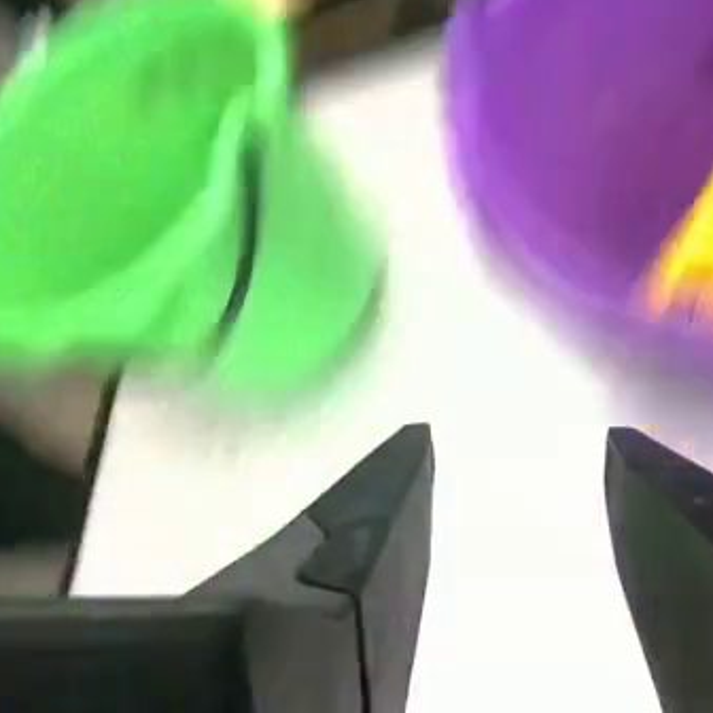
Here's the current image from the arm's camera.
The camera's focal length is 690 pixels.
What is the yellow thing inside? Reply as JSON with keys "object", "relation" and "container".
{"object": "yellow thing", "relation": "in", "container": "purple container"}

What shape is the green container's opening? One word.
Round

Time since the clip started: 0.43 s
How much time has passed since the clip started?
0.43 s

In the image from the wrist camera, what shift lines the gripper up on the bucket at pixel 595,141? Reply in plain English.
The move is 3 centimetres to the right and 4 centimetres up.

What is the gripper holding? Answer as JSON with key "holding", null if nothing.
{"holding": null}

Along the gripper's forward direction, how far do the fingertips have left to the bucket at pixel 595,141? Reply in plain English.
14 centimetres more.

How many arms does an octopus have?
Eight arms

